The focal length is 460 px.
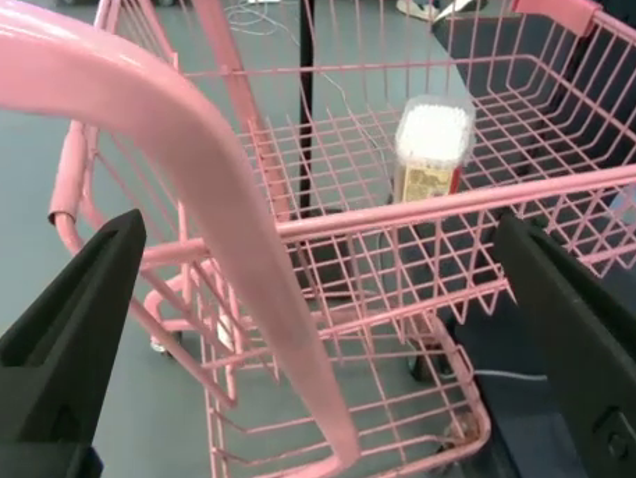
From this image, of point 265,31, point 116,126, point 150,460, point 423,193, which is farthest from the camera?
point 265,31

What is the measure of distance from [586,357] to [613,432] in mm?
14

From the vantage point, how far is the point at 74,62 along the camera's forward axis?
123 millimetres

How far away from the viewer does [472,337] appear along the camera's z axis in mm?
878

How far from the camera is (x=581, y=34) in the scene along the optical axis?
19.31 inches

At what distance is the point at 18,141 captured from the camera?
1.381m

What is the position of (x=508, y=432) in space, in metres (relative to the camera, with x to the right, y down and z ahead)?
(0.318, 0.325, 0.783)

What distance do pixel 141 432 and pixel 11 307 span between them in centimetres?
45.8

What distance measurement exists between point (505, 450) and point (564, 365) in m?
0.784

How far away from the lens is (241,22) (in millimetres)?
2137

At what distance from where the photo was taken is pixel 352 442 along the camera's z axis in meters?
0.440

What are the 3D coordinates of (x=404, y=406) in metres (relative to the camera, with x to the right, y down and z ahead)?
(0.159, 0.314, 0.867)

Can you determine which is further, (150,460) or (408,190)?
(150,460)

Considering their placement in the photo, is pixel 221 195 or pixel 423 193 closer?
pixel 221 195

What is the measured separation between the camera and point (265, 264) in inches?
7.90

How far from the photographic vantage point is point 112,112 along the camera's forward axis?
135 mm

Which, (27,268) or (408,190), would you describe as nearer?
(408,190)

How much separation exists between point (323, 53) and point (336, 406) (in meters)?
1.822

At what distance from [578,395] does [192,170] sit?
0.415 ft

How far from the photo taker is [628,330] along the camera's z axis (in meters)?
0.093

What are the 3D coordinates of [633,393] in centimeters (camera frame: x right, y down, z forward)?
(5.2, 2.6, 7.9)

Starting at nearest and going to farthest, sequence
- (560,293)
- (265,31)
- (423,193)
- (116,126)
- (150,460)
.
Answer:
(560,293) < (116,126) < (423,193) < (150,460) < (265,31)
